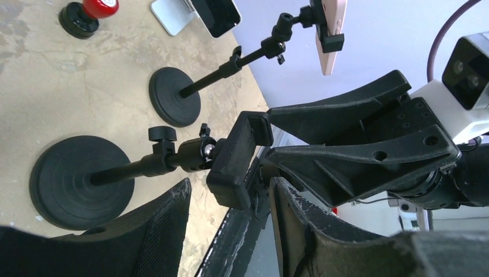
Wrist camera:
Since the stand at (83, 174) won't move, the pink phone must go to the left in the image to meet it.
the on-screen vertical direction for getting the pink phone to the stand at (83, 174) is down
